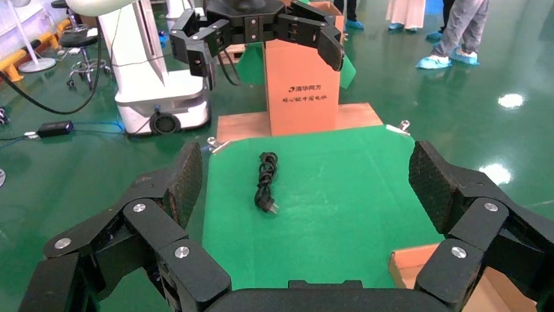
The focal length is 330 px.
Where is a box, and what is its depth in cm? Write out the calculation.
Pixel: (301, 79)
Opposite edges: (267, 88), (338, 84)
Span in the image = sqrt((338 - 267)^2 + (88 - 84)^2) = 71 px
True span: about 27.8 cm
Distance = focal length * true span / span in the image = 330 * 27.8 / 71 = 129.2 cm
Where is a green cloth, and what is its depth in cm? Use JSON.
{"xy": [351, 216], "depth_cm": 73.2}
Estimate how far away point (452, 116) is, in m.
1.69
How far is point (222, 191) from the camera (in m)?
0.81
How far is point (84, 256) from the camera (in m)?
0.09
